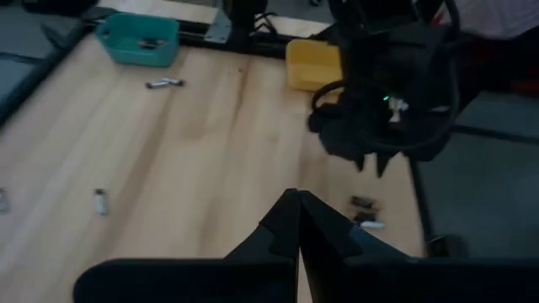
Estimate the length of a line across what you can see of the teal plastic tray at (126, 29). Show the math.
Real size ≈ 16.4 cm
Opposite edges: (96, 35), (179, 43)
Size in pixels = √((179 − 96)² + (43 − 35)²) = 83 px
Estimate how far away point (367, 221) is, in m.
0.420
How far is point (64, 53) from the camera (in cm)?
58.4
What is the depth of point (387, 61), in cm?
27.6
